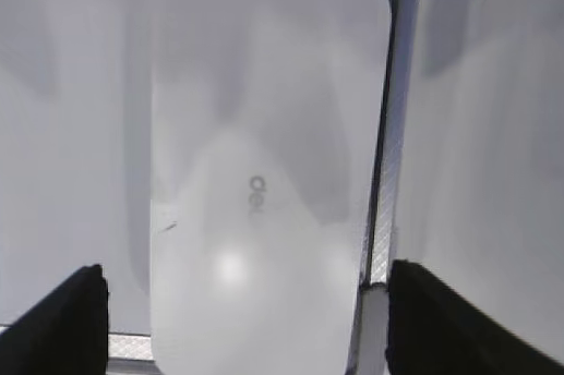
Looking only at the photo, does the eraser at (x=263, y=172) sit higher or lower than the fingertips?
higher
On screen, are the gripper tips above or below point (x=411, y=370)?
above
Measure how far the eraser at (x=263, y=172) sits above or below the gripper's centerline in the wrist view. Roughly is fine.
11 millimetres up
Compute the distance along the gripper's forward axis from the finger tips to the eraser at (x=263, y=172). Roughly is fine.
approx. 45 millimetres
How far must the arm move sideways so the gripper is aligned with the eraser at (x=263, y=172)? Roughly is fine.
6 millimetres to the right
